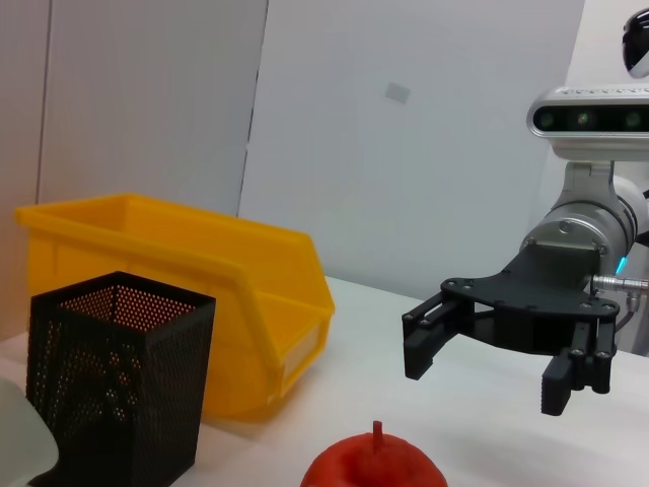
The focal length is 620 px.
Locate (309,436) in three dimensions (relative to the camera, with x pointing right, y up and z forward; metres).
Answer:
(-0.006, -0.138, 0.446)

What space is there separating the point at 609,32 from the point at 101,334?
2.251 meters

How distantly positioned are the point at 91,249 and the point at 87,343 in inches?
5.62

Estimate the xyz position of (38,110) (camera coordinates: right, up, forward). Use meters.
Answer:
(-0.221, 0.107, 0.492)

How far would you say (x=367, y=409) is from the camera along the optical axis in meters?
0.503

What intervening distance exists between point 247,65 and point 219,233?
0.362 m

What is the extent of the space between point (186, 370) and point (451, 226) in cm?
56.4

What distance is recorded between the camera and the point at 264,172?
0.888 m

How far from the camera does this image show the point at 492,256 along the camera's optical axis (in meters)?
0.840

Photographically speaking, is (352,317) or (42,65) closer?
(42,65)

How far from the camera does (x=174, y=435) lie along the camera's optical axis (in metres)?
0.358

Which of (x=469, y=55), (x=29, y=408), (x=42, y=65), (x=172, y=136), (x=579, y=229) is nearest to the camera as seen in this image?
(x=29, y=408)

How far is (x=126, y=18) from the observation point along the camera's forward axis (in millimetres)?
568

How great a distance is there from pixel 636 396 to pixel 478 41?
0.458 m

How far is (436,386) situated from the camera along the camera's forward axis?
0.570 metres

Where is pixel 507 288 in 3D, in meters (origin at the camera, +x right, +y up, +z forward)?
(0.114, -0.026, 0.372)

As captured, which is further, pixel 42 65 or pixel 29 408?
pixel 42 65

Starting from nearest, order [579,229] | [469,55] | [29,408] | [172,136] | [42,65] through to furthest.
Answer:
[29,408], [579,229], [42,65], [172,136], [469,55]

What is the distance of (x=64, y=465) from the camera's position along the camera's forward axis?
336 millimetres

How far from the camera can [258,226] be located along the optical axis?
1.778 feet

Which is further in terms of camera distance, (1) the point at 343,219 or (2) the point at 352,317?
(1) the point at 343,219

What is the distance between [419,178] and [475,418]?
15.70 inches

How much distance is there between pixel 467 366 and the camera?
62.5cm
